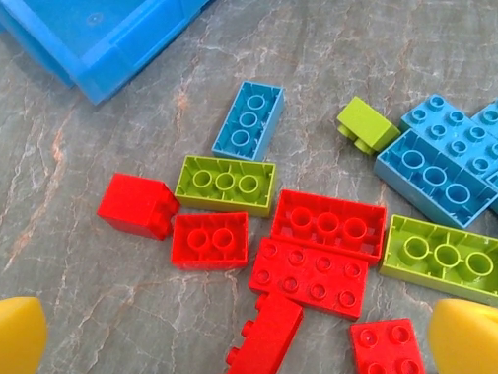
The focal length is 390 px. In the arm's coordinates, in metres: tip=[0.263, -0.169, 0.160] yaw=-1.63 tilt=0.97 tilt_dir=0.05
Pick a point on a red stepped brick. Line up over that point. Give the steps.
Red stepped brick: pixel (138, 205)
Spot straight below the gripper: (274, 355)
Offset right in the picture: about -0.082 m
Offset up in the picture: about 0.089 m
Picture right, in the arm's axes = (cos(yaw), sin(yaw)) = (cos(-1.63), sin(-1.63)) = (-0.059, -0.998)
Picture up, in the arm's axes = (-sin(yaw), cos(yaw)) = (0.998, -0.059)
Move = offset right * picture right + offset up * picture up = -0.082 * (-0.059, -0.998) + 0.089 * (0.998, -0.059) = (0.094, 0.077) m
Target = tip + move = (0.263, -0.169) + (0.094, 0.077) = (0.357, -0.092) m
Distance to move = sqrt(0.094^2 + 0.077^2) = 0.122 m
Lined up before the move (within 0.02 m)? 0.122 >= 0.02, so no
